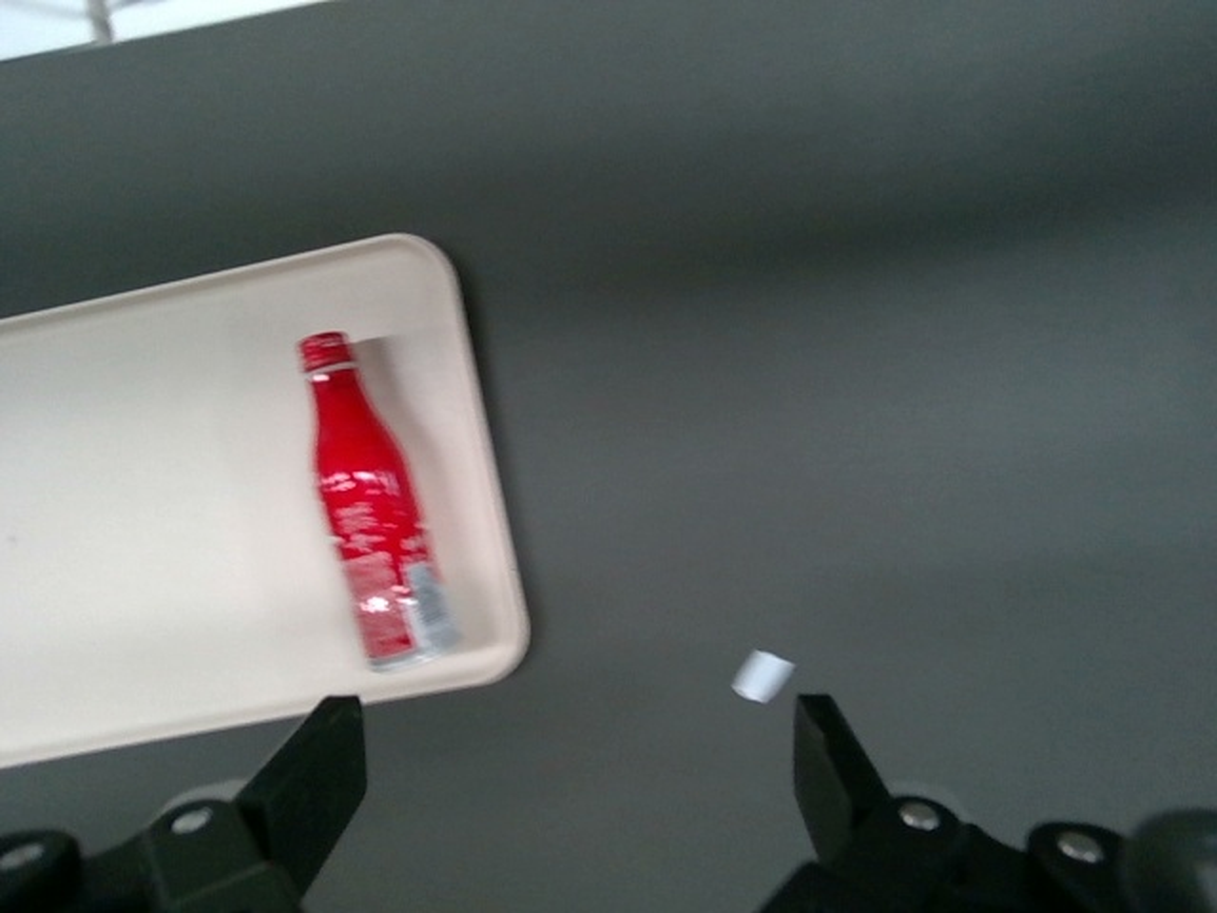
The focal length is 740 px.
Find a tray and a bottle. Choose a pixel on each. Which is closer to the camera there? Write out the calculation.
Tray: pixel (175, 600), depth ≈ 44.9 cm
Bottle: pixel (377, 527), depth ≈ 39.5 cm
Compare the depths: 39.5 < 44.9
Closer: bottle
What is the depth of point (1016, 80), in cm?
41.5
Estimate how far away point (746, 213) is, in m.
0.42
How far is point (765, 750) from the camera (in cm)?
43.7
